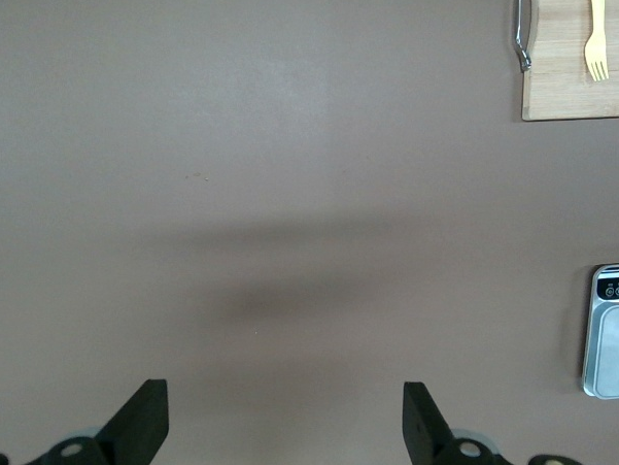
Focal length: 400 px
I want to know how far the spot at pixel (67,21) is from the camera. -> 45.1 centimetres
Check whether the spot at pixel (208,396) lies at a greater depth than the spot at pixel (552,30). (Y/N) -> Y
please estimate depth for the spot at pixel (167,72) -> 46.9 centimetres
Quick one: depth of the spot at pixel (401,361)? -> 56.8 centimetres
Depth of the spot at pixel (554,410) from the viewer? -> 60.4 centimetres
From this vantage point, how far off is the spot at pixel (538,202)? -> 53.3 centimetres
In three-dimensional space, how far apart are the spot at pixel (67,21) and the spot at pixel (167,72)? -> 11.8 centimetres
